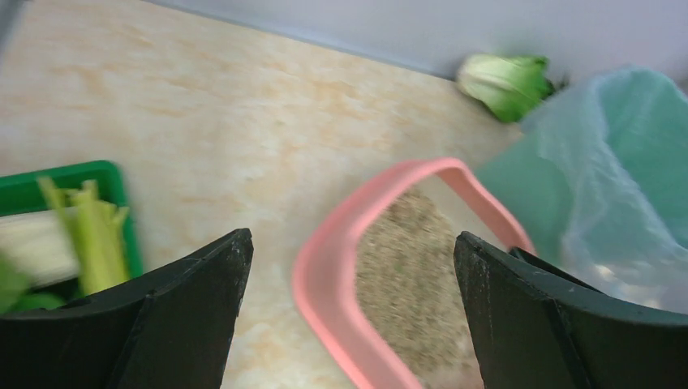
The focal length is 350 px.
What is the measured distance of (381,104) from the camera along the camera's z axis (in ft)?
2.017

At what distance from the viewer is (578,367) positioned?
6.8cm

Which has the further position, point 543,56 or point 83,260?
point 543,56

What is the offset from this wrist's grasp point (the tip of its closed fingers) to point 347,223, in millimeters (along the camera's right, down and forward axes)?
(-2, 11, 218)

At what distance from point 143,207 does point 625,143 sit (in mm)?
665

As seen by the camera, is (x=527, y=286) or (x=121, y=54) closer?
(x=527, y=286)

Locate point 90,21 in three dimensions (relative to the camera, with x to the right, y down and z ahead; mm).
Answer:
(-368, -246, 492)

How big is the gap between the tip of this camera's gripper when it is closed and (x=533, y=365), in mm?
82

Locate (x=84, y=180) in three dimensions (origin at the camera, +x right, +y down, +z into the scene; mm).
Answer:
(-285, -15, 372)

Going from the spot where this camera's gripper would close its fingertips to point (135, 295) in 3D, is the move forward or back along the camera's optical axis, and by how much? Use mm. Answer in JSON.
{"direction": "back", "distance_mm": 69}

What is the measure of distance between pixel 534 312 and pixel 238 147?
0.474m

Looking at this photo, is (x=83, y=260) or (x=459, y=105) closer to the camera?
(x=83, y=260)

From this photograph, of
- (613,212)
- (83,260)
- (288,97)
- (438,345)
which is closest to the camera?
(83,260)

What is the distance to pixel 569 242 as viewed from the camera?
0.387 m

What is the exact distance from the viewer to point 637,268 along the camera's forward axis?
14.58 inches

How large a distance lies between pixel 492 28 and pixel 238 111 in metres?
0.455

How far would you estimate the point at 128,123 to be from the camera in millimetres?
461

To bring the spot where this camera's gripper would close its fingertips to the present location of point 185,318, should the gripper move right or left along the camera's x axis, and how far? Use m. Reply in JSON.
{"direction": "left", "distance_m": 0.043}

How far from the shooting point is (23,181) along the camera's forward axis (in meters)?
0.347

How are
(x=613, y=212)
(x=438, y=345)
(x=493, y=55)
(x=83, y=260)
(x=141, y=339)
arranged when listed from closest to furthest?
(x=141, y=339)
(x=83, y=260)
(x=613, y=212)
(x=438, y=345)
(x=493, y=55)

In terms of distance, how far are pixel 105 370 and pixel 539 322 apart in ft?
0.297

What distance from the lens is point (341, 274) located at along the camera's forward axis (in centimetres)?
32.3

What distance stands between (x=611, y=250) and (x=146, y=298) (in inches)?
17.40

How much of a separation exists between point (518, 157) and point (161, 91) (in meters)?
0.506

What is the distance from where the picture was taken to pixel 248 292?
43.9 cm

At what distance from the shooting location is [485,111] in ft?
2.288

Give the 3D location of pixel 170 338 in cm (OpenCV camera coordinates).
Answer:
(-4.3, 3.5, 8.4)
